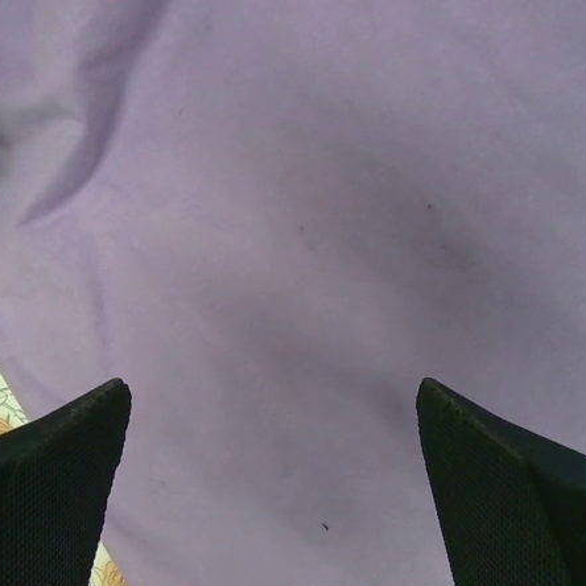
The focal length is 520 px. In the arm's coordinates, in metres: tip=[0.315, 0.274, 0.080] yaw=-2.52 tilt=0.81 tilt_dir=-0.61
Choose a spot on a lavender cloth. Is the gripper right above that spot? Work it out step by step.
Lavender cloth: pixel (268, 211)
Going straight down, the gripper lands at: (325, 352)
Error right in the picture ≈ -0.024 m
Error up in the picture ≈ 0.055 m
Picture right, in the arm's axes = (cos(yaw), sin(yaw)) = (cos(-2.52), sin(-2.52)) = (-0.813, -0.582)
Picture up, in the arm's axes = (-sin(yaw), cos(yaw)) = (0.582, -0.813)
Move = error right * picture right + error up * picture up = -0.024 * (-0.813, -0.582) + 0.055 * (0.582, -0.813) = (0.052, -0.031) m
Target = tip + move = (0.315, 0.274) + (0.052, -0.031) = (0.367, 0.243) m
Length of the move = sqrt(0.052^2 + (-0.031)^2) = 0.061 m
Lined up (within 0.02 m)? 0.061 >= 0.02, so no
